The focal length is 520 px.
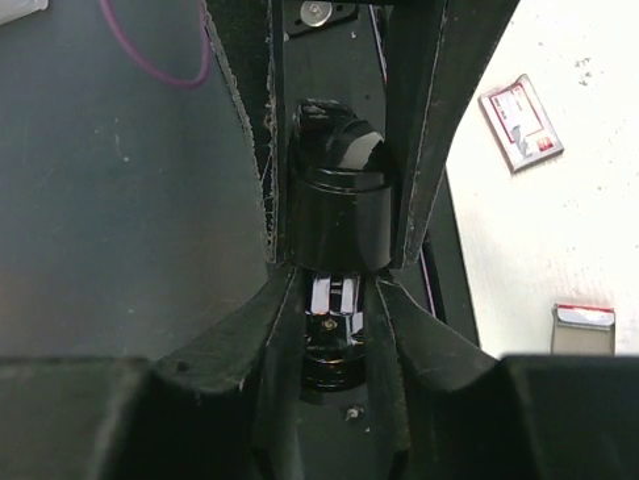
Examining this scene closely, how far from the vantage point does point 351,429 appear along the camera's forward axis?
1.380 ft

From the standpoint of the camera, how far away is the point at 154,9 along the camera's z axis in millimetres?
527

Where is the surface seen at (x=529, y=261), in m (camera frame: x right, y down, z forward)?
(0.157, 0.016, 0.382)

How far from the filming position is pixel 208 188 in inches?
19.19

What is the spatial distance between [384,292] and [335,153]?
0.034m

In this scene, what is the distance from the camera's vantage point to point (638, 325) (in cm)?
35.3

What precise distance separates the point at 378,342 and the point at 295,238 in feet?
0.151

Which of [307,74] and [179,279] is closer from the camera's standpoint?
[307,74]

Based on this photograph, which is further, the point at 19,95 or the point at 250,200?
the point at 19,95

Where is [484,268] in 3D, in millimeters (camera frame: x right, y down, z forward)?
(126, 22, 393)

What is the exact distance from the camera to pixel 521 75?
1.263 feet

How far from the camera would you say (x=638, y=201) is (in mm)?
358

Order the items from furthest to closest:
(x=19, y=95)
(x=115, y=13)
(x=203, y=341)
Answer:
(x=19, y=95)
(x=115, y=13)
(x=203, y=341)

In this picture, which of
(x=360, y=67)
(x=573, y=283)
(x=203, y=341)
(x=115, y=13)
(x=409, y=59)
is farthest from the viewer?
(x=115, y=13)

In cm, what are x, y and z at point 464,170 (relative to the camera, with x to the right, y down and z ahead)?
(11.6, -5.5, 40.4)

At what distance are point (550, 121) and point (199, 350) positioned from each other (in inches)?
14.73

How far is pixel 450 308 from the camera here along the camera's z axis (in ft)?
1.321

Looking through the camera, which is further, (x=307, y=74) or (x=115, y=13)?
(x=115, y=13)

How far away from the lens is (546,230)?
1.243 ft

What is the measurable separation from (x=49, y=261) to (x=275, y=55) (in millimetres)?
520

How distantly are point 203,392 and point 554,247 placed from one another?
0.381 meters

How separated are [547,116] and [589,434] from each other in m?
0.402

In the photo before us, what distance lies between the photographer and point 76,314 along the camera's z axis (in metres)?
0.527
